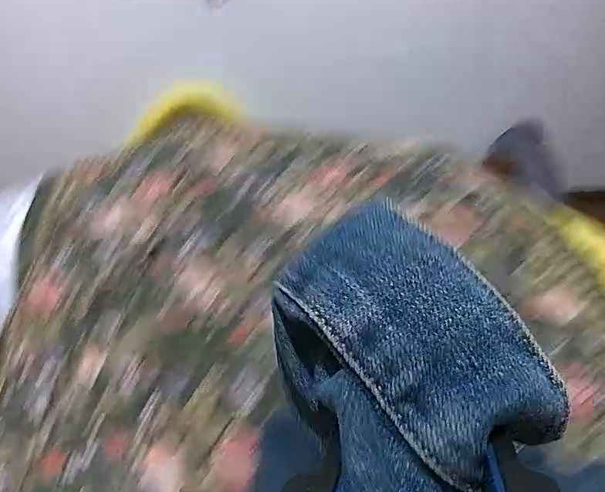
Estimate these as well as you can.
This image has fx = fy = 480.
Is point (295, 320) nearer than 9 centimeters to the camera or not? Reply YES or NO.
NO.

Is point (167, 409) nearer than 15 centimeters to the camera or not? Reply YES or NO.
NO.

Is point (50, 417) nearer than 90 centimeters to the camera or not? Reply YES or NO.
YES.

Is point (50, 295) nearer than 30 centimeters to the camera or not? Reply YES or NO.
NO.

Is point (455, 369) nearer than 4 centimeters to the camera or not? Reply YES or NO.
NO.

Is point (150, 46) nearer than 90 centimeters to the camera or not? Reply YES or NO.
NO.

